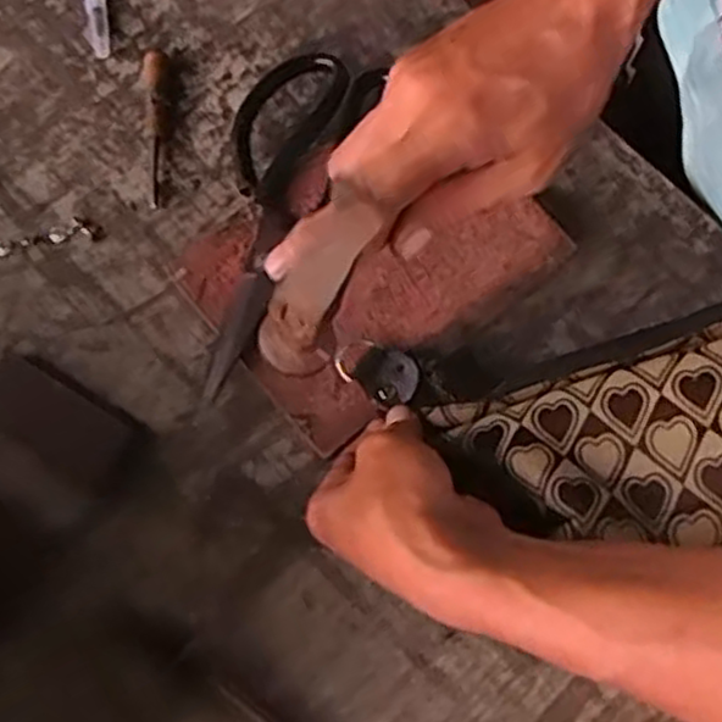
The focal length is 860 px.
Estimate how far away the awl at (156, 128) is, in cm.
49.8
